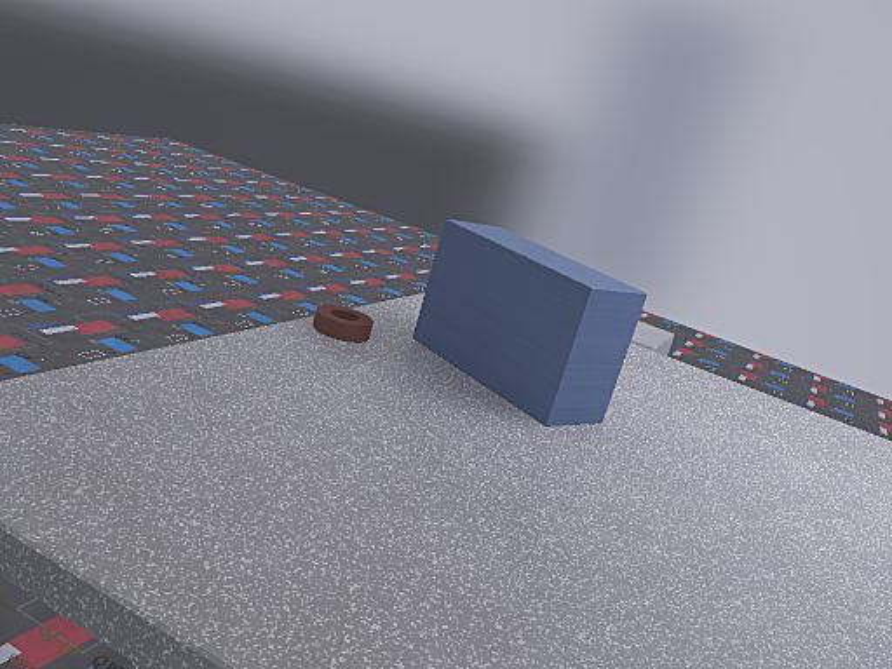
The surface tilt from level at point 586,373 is 90°.
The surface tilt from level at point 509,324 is 90°.
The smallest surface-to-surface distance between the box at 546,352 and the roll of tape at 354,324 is 58 millimeters.
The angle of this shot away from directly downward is 75°.
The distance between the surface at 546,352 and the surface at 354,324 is 207 millimeters.
